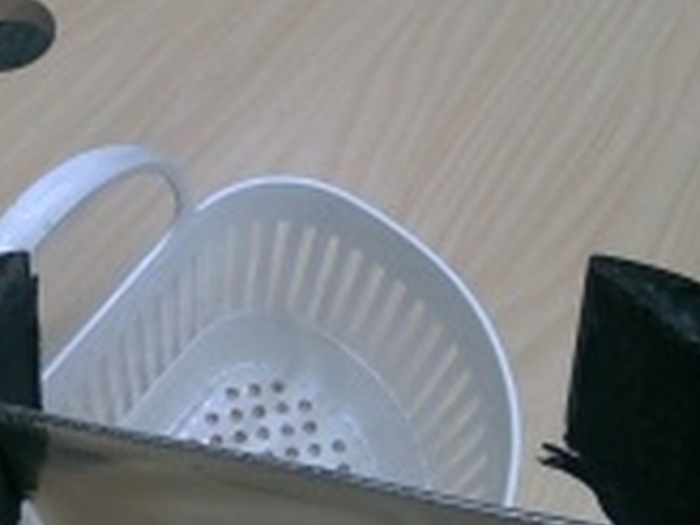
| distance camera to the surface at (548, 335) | 0.37 m |
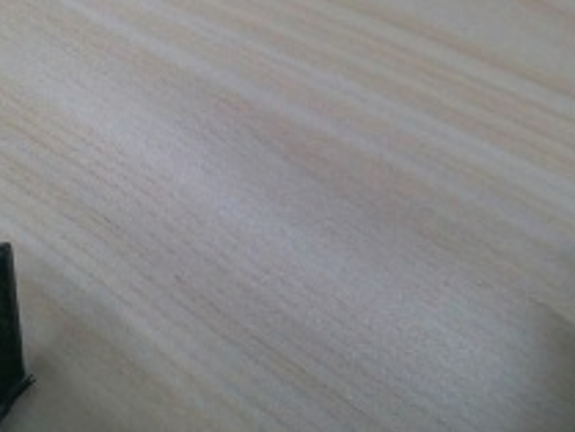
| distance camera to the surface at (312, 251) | 0.11 m |
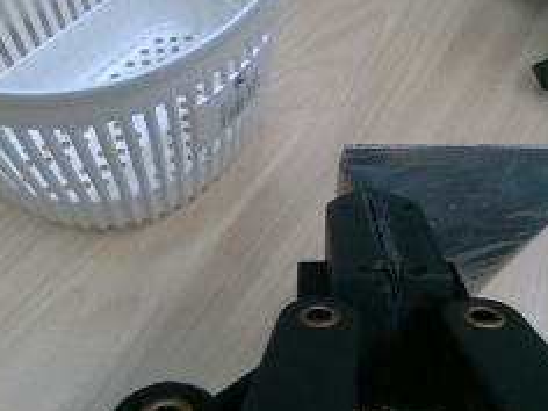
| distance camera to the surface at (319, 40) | 0.31 m |
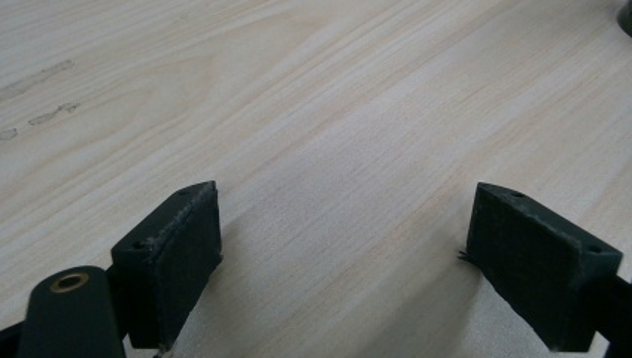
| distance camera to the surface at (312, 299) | 0.10 m |
